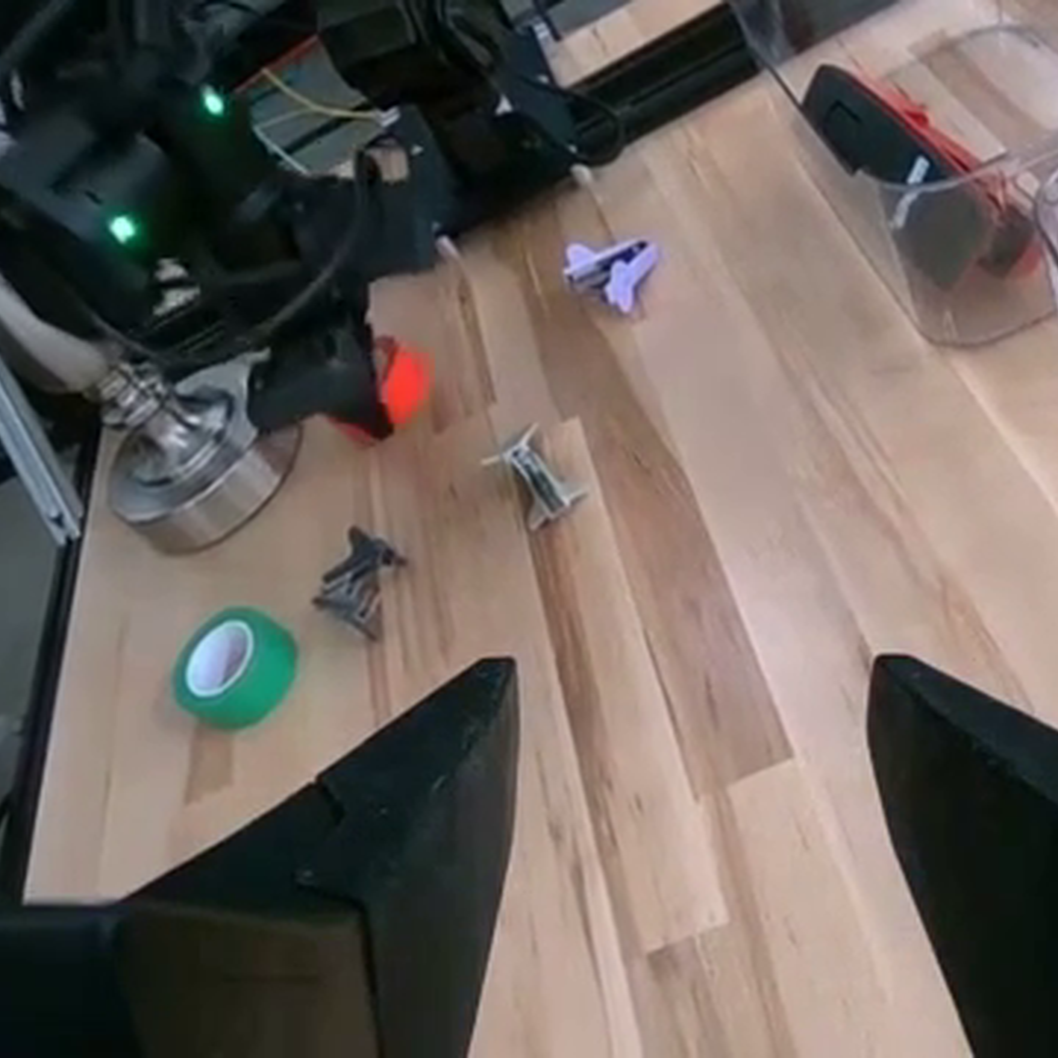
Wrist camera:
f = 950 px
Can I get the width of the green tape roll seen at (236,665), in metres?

0.059 m.

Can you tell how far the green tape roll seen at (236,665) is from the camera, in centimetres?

50.0 cm.

